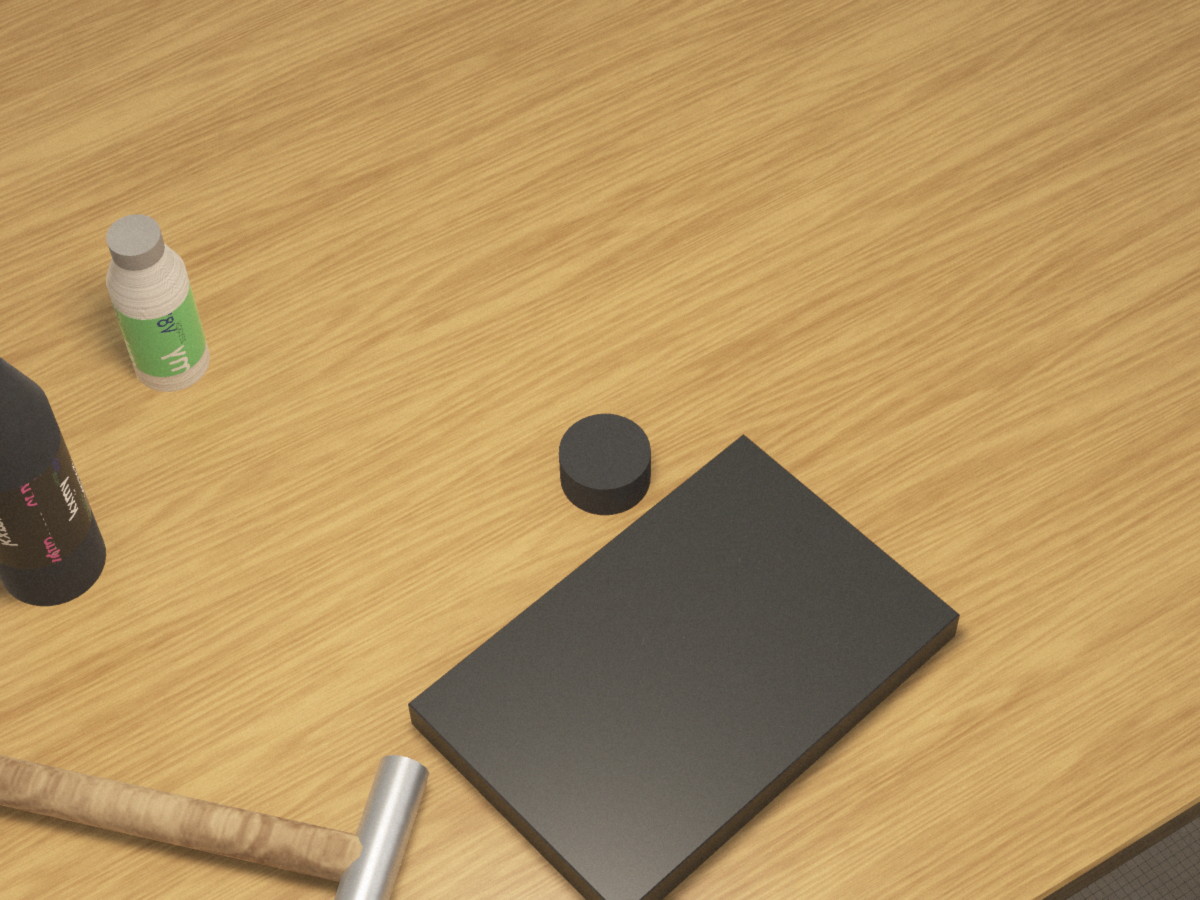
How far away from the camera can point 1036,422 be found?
1248 millimetres

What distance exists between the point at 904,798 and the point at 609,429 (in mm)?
267

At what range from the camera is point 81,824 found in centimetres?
111.5

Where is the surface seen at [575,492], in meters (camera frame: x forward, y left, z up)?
(1.209, 0.014, -0.024)

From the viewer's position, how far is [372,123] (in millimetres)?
1391

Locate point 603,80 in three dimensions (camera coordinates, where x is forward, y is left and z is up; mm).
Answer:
(1409, -2, 243)

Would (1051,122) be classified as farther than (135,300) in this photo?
Yes

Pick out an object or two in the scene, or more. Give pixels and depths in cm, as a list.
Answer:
- box [682,676]: 113.0 cm
- bottle [155,306]: 120.7 cm

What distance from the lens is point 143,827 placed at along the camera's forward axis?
1.093 metres

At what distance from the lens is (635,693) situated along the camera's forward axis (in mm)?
1125

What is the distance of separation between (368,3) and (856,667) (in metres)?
0.603

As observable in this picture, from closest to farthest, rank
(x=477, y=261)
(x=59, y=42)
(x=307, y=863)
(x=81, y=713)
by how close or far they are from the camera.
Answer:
(x=307, y=863), (x=81, y=713), (x=477, y=261), (x=59, y=42)

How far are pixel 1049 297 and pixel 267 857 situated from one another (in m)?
0.575

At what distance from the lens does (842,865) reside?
43.09 inches

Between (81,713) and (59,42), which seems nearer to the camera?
(81,713)

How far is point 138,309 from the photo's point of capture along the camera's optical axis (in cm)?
120.7

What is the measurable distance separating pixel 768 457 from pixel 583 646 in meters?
0.159

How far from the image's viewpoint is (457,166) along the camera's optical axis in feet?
4.492
